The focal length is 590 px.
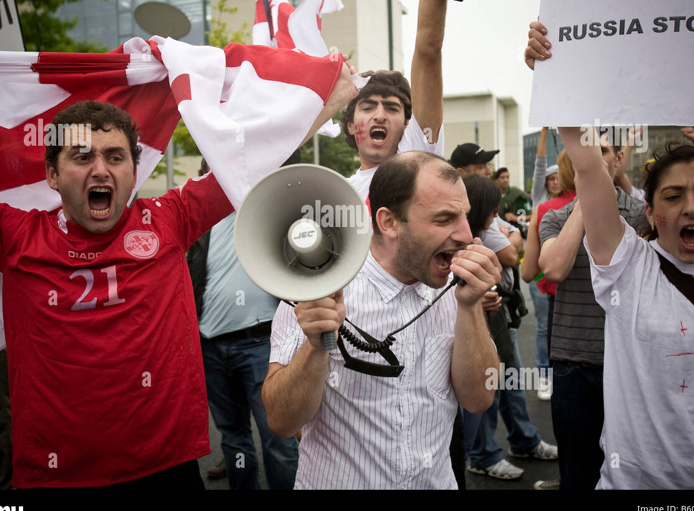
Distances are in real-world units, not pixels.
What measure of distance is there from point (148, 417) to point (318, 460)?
0.56 metres

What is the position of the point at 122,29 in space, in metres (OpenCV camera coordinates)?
(-6.86, -6.90, 17.77)

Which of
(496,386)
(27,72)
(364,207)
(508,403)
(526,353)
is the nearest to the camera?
(364,207)

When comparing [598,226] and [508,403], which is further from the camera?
[508,403]

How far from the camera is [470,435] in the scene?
403 cm

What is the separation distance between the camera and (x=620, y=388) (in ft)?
6.73

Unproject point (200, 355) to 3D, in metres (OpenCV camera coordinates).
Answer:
(-0.51, 0.35, 2.03)

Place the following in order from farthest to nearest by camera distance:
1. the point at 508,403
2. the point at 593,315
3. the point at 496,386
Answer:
the point at 508,403 > the point at 593,315 > the point at 496,386

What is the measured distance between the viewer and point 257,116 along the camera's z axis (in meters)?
2.07

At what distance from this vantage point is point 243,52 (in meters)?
2.19

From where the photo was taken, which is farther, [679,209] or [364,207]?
[679,209]

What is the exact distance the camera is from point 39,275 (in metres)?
1.86

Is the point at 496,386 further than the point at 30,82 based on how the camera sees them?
No

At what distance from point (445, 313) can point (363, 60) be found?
9.89 m

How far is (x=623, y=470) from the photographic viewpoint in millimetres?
2025

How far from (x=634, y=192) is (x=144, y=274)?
2.89m

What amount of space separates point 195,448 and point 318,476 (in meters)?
0.44

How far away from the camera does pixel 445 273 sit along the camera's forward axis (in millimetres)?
1781

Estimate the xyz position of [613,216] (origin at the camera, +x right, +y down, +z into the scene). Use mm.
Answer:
(898, -133, 2001)

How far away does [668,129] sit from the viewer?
147 inches

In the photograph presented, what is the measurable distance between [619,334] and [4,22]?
9.89ft

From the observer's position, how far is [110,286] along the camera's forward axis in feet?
6.15

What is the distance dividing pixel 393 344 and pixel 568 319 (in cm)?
156
